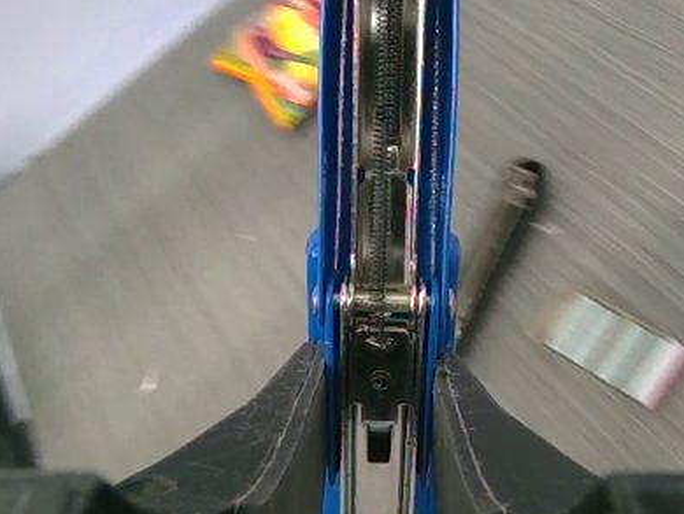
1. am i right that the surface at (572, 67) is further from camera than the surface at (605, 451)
yes
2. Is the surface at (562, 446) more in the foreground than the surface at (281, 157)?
yes
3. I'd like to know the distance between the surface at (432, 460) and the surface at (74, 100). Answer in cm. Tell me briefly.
As the crow flies, the surface at (432, 460) to the surface at (74, 100) is 72.5 centimetres.
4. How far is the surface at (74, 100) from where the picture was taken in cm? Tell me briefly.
The camera sees the surface at (74, 100) at a depth of 75.7 centimetres.
